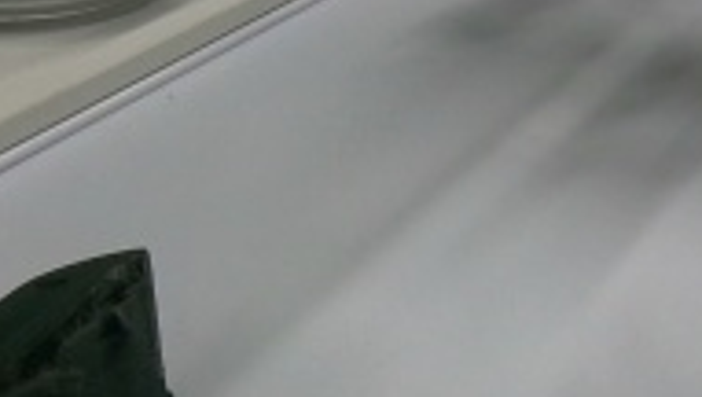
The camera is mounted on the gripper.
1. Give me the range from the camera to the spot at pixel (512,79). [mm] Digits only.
280
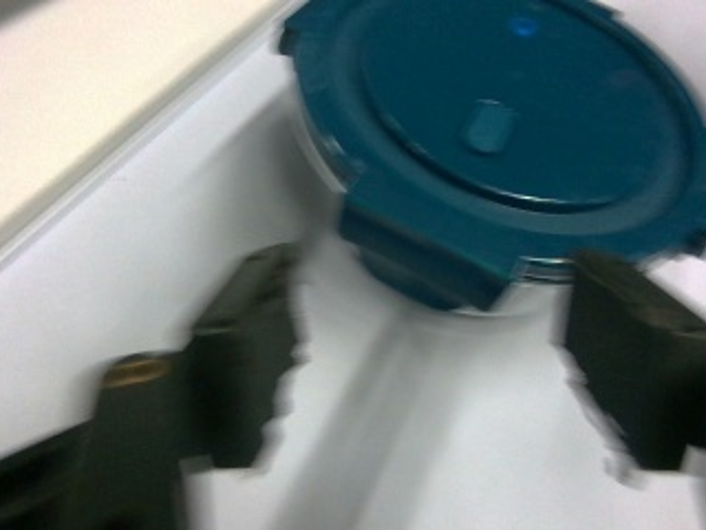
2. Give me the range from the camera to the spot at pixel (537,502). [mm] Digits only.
154
